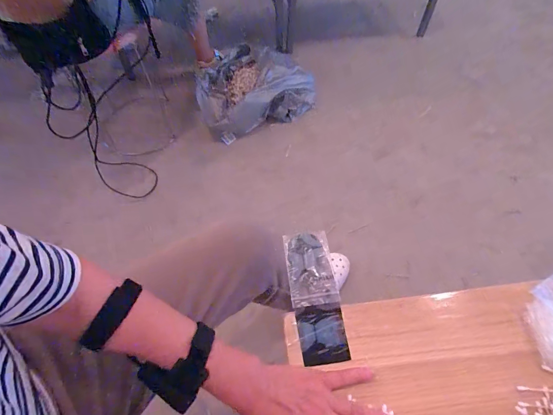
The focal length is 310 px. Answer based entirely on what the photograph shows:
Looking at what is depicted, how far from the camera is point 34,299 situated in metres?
0.249

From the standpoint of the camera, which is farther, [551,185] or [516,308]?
[551,185]

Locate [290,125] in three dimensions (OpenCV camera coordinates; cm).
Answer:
(6.1, -34.8, 130.0)

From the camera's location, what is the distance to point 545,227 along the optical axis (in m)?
1.030

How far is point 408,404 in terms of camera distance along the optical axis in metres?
0.361

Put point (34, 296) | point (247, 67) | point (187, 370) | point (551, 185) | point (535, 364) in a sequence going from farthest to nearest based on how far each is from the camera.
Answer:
point (247, 67) → point (551, 185) → point (535, 364) → point (187, 370) → point (34, 296)

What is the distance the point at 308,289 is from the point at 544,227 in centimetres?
105.6

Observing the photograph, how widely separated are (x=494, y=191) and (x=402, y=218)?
445mm

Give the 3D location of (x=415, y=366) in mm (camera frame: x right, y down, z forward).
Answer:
(174, 198, 382)

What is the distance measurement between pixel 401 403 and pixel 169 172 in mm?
1169

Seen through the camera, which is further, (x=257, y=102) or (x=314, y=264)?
(x=257, y=102)

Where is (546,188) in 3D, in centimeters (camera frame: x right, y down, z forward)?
(98.1, -6.7, 111.4)

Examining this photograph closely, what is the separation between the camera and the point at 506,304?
16.43 inches

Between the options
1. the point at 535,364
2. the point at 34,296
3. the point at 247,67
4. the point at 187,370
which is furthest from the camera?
the point at 247,67

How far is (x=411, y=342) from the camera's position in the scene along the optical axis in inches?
15.59

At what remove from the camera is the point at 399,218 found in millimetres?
1039

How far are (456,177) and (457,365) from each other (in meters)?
1.036

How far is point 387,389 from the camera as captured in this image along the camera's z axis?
368 millimetres

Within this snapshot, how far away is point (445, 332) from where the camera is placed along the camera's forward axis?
0.401 m

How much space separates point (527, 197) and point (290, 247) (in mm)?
1121

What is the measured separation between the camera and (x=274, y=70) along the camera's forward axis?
134.2cm

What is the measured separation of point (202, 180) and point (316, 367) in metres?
1.025

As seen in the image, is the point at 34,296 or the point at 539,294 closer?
the point at 34,296
